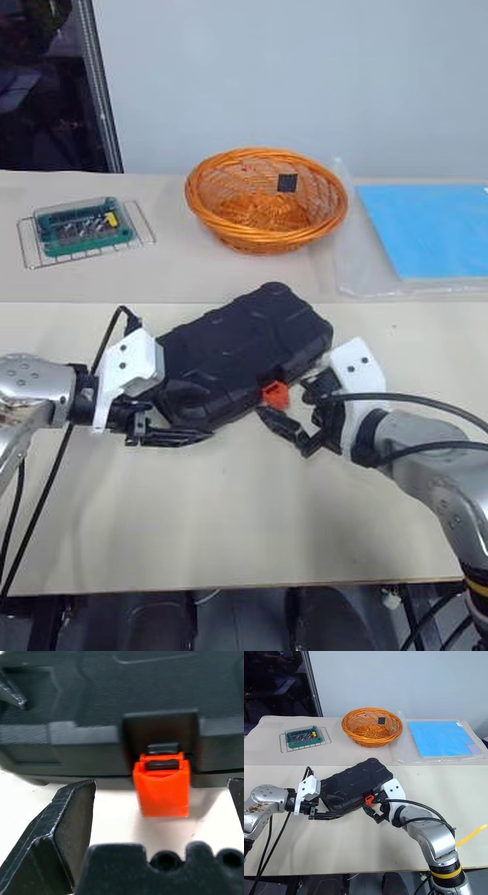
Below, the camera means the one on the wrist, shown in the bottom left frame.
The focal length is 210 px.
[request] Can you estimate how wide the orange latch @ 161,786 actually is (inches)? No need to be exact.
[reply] 1 inch
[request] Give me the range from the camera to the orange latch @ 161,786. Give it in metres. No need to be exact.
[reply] 0.11 metres
